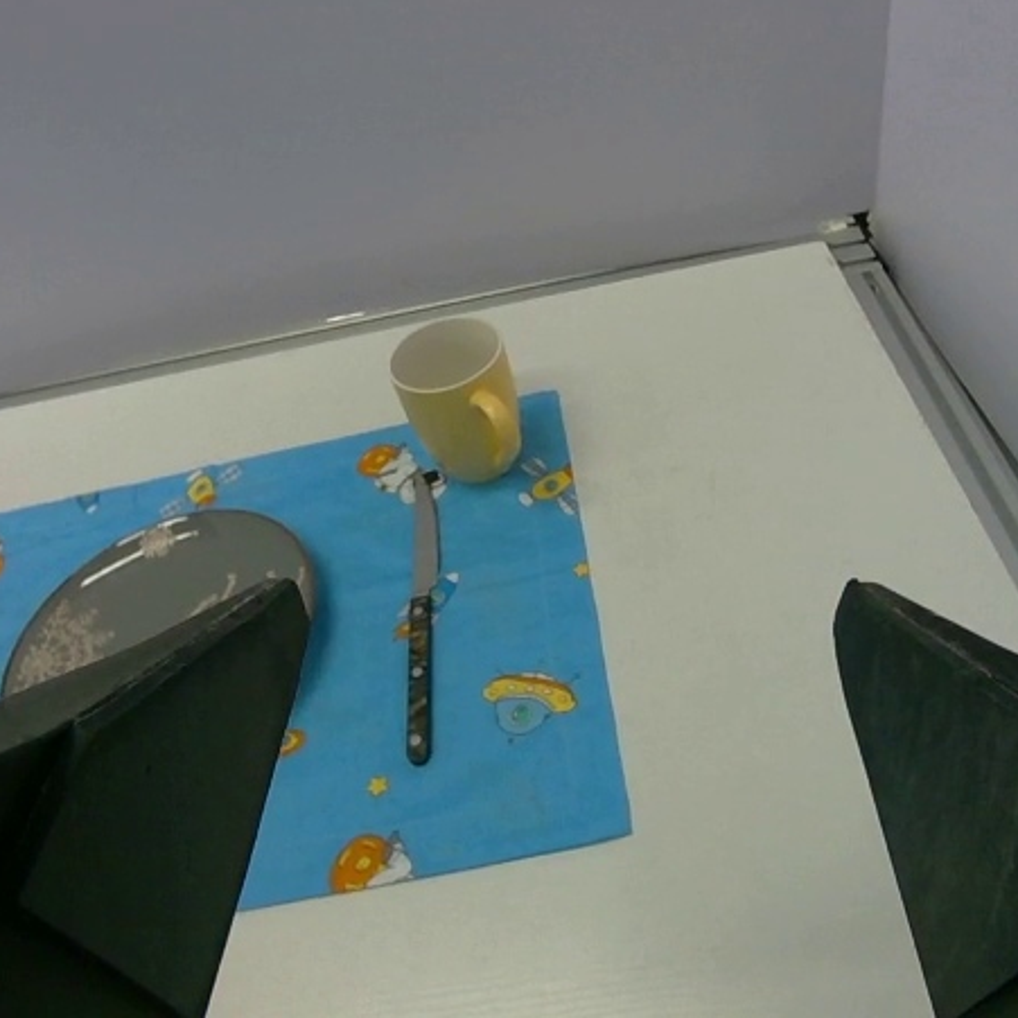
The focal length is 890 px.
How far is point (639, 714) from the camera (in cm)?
49.9
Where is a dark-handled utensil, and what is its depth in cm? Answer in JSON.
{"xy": [427, 533], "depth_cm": 62.2}
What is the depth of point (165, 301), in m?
0.814
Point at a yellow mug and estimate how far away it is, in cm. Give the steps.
Position in the image: (468, 443)
Endpoints: (435, 322), (487, 479)
Size in pixels = √((487 − 435)² + (479 − 322)²) = 165 px
True size ≈ 11.5 cm
Distance from the camera = focal length × true size / size in pixels = 890 × 11.5 / 165 = 62.0 cm
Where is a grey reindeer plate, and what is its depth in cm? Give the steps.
Position in the image: (181, 565)
Endpoints: (31, 622), (303, 550)
Size in pixels = √((303 − 31)² + (622 − 550)²) = 281 px
True size ≈ 19.7 cm
Distance from the camera = focal length × true size / size in pixels = 890 × 19.7 / 281 = 62.4 cm
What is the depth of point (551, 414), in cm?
68.7
